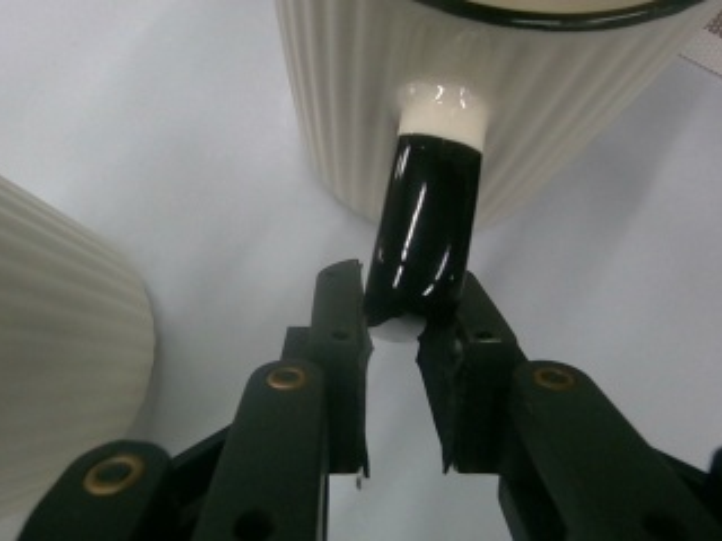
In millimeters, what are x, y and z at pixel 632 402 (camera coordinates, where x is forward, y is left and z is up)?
(150, -82, -40)

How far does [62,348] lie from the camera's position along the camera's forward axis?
100mm

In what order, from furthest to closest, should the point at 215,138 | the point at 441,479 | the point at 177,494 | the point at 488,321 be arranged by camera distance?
the point at 215,138, the point at 441,479, the point at 488,321, the point at 177,494

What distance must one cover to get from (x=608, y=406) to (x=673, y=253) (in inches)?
4.72

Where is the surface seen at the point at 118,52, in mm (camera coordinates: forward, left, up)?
(176, 89, 80)

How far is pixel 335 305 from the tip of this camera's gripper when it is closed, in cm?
2.8

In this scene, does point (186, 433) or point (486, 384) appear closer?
point (486, 384)

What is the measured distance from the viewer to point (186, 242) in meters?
0.159

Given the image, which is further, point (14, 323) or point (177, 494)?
point (14, 323)

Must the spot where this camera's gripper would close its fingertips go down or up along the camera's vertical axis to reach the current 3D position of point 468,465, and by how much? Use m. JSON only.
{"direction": "down", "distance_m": 0.024}

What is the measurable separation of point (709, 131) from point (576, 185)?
52 millimetres

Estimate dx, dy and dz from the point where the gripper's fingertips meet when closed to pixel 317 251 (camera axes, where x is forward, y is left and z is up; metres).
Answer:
(0.046, 0.020, 0.014)

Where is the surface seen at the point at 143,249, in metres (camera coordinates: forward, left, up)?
(0.159, 0.072, 0.007)

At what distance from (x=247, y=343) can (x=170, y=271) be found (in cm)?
3.5

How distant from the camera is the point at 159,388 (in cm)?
14.8

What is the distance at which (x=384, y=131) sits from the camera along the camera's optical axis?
0.280ft

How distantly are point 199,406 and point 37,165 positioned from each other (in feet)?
0.335

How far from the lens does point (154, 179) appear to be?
0.164m

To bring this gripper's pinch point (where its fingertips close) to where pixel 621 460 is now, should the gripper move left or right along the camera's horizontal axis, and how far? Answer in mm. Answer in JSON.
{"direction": "right", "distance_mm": 24}

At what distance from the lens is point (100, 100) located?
17.1cm

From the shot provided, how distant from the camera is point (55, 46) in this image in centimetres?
17.7

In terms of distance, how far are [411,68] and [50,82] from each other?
0.165 meters

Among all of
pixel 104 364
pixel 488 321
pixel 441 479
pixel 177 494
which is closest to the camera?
pixel 177 494

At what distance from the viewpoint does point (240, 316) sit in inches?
6.06

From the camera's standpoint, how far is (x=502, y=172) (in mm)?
88

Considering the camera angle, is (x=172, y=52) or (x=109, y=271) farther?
(x=172, y=52)

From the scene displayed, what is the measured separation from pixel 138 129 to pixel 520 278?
13.9cm
